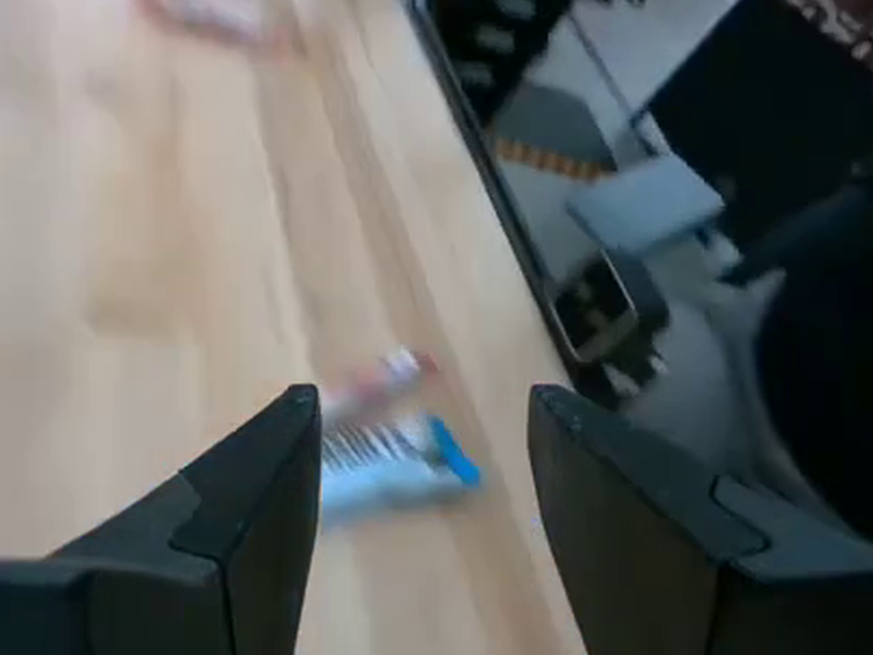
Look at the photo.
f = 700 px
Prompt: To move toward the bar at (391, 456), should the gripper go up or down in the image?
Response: Down

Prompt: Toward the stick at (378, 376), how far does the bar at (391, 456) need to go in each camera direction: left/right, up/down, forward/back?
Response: Left: 0.4 centimeters, up: 2.8 centimeters and forward: 2.7 centimeters

